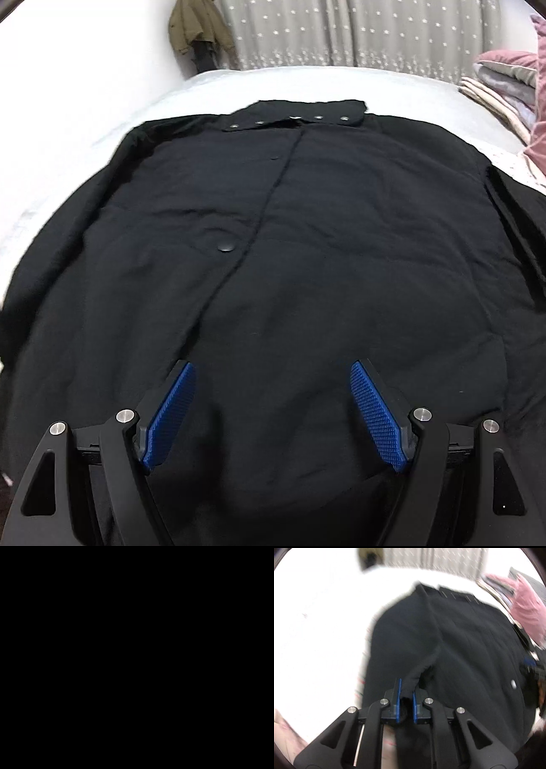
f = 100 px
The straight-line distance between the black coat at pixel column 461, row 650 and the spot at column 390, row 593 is 41 centimeters.
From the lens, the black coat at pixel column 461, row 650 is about 22 centimeters away.
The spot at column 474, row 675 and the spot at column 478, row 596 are 80 centimeters apart.
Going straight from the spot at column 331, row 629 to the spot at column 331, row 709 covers 26 centimeters.
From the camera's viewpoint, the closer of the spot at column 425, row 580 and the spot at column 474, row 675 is the spot at column 474, row 675.
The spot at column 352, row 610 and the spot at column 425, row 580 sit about 60 centimeters from each other.
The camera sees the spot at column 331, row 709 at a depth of 16 centimeters.
